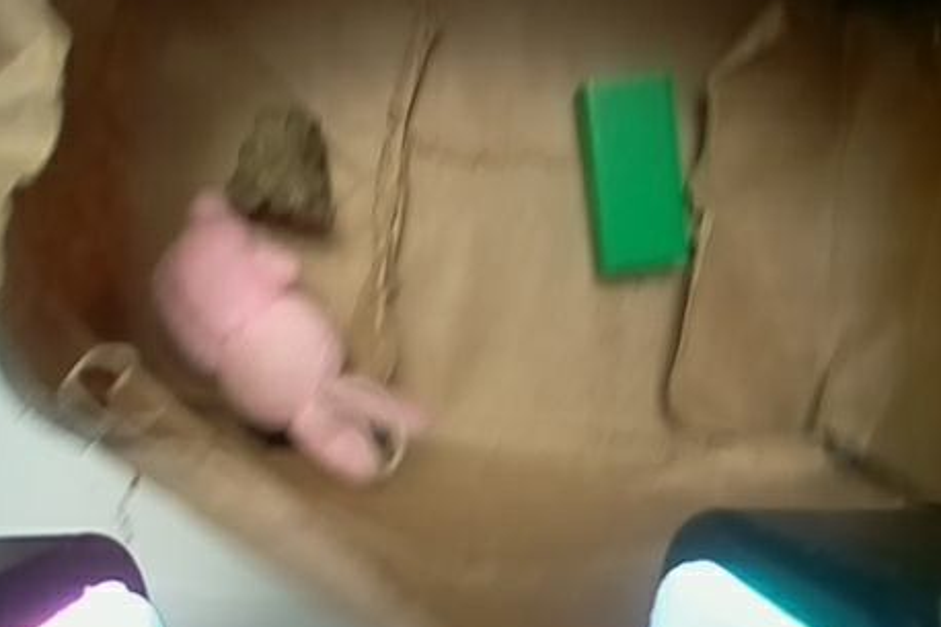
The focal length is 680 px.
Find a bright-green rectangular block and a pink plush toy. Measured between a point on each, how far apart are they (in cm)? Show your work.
Bright-green rectangular block: at (627, 114), depth ≈ 21.9 cm
Pink plush toy: at (239, 317), depth ≈ 19.0 cm
Offset in the image plane ≈ 13.8 cm
Depth offset = 21.9 - 19.0 = 2.9 cm
Total distance = sqrt(offset in the image plane^2 + depth offset^2) = sqrt(13.8^2 + 2.9^2) = 14.1 cm
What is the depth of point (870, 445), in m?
0.219
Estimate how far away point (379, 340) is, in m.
0.225
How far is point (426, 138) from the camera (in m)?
0.227
